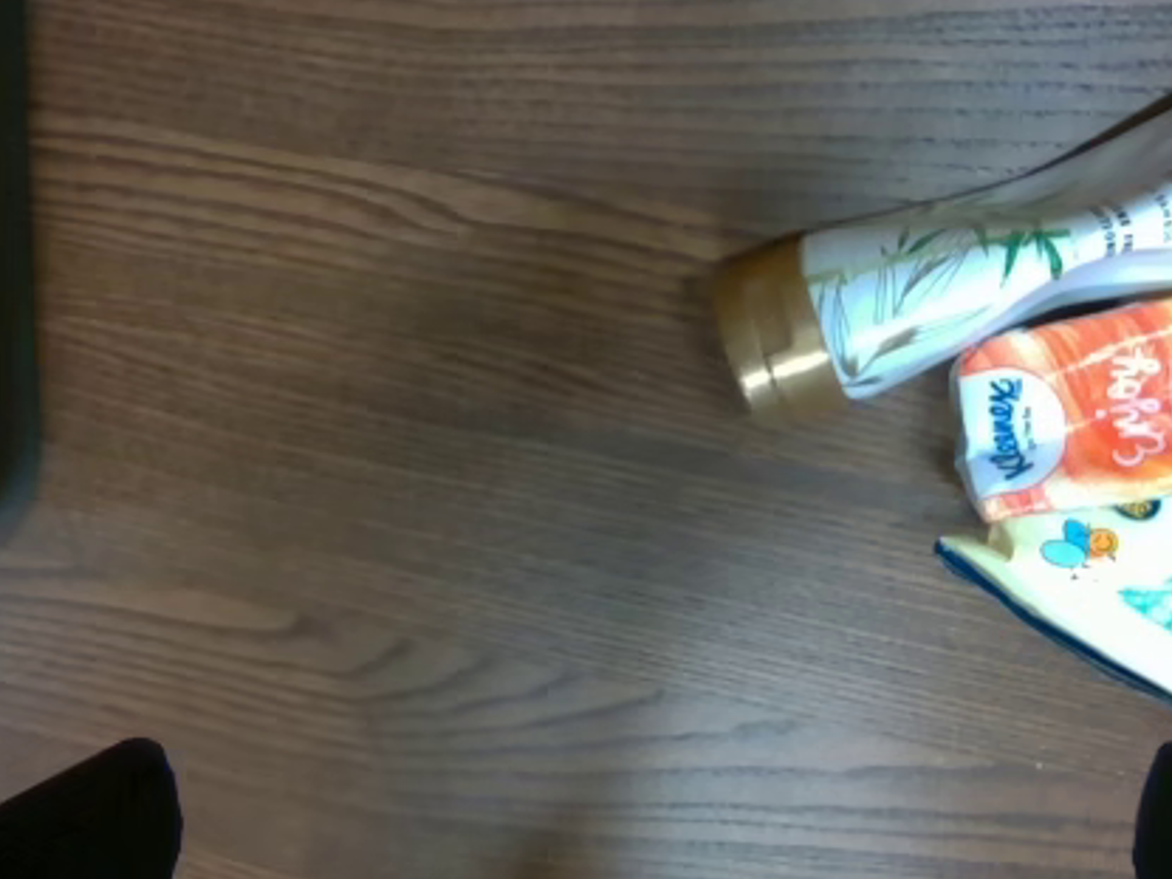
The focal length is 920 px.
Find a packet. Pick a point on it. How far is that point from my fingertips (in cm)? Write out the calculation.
Where the fingertips would meet: pixel (631, 793), depth ≈ 9.5 cm
Packet: pixel (1125, 405), depth ≈ 23.3 cm
Ahead = object depth − fingertip depth = 23.3 − 9.5 = 13.8 cm
Right of the fingertips ≈ 12.5 cm
Down from the fingertips ≈ -5.0 cm
Total distance = √(ahead² + right² + down²) = √(13.8² + 12.5² + (-5.0)²) = 19.3 cm
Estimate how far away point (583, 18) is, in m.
0.263
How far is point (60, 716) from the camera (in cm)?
36.8
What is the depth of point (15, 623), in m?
0.357
